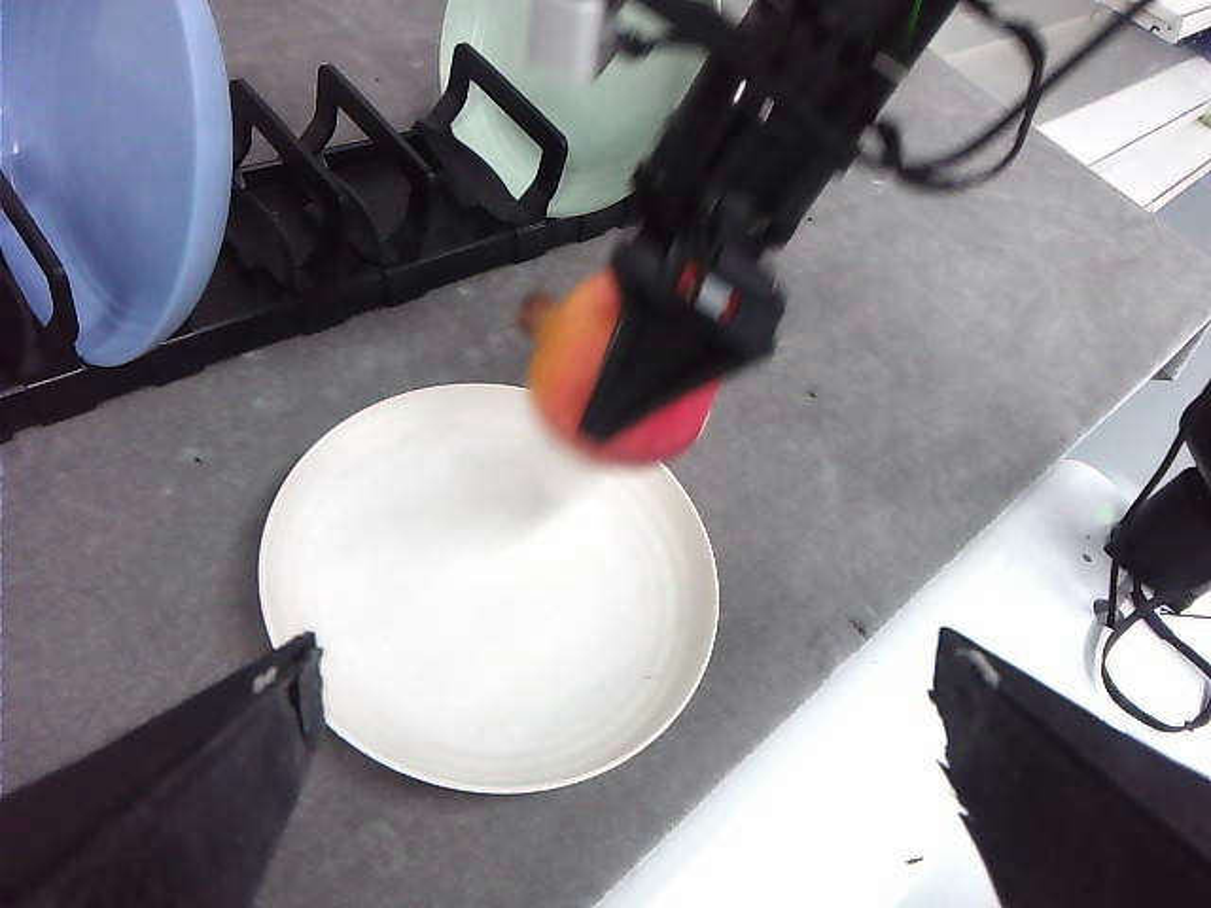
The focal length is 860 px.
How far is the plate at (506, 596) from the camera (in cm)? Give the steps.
Real size ≈ 20.1 cm
Edges: (284, 483), (683, 704)
Size in pixels = √((683 - 284)² + (704 - 483)²) = 456 px
Depth = focal length × real size / size in pixels = 860 × 20.1 / 456 = 37.9 cm
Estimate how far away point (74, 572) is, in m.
0.35
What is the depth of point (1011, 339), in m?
0.65
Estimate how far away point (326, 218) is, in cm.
43.7
